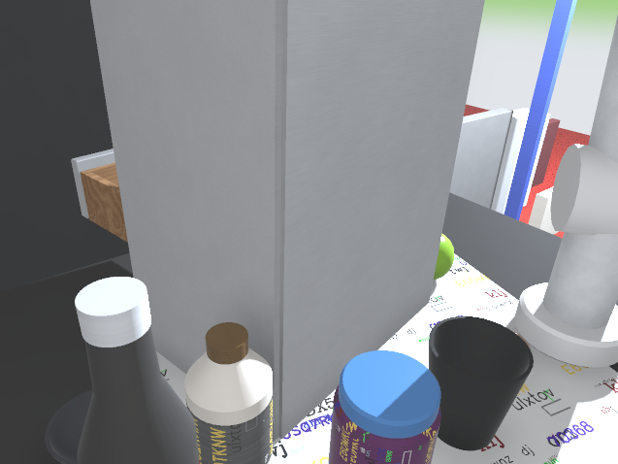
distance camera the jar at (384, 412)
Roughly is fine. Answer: 30cm
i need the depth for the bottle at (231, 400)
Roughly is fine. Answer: 34cm
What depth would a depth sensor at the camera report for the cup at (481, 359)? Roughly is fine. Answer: 45cm
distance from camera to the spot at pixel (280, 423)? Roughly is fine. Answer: 42cm
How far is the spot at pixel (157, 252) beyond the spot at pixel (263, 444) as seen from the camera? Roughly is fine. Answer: 7cm
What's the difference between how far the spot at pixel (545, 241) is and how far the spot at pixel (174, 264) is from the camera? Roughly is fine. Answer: 34cm
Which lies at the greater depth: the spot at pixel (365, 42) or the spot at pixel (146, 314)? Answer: the spot at pixel (365, 42)
